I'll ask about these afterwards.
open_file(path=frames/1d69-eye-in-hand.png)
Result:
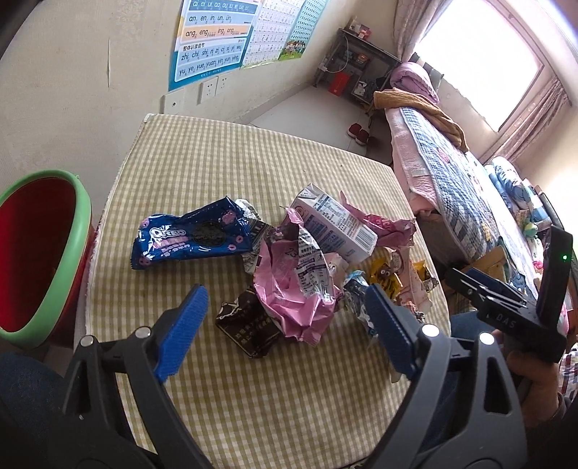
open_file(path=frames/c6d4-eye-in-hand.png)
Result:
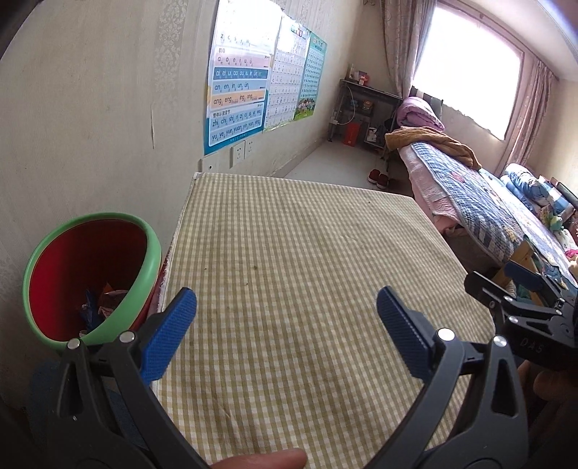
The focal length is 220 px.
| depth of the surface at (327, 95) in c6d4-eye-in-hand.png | 68.6 in |
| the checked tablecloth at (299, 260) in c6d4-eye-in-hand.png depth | 12.4 in |
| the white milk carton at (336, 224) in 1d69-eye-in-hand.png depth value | 10.0 in |
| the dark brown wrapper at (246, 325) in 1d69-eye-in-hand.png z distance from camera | 7.5 in |
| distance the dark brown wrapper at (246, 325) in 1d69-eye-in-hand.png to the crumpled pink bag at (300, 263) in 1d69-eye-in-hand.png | 3.1 in |
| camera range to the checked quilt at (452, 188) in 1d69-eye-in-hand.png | 19.8 in |
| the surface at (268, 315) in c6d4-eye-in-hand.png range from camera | 9.4 in |
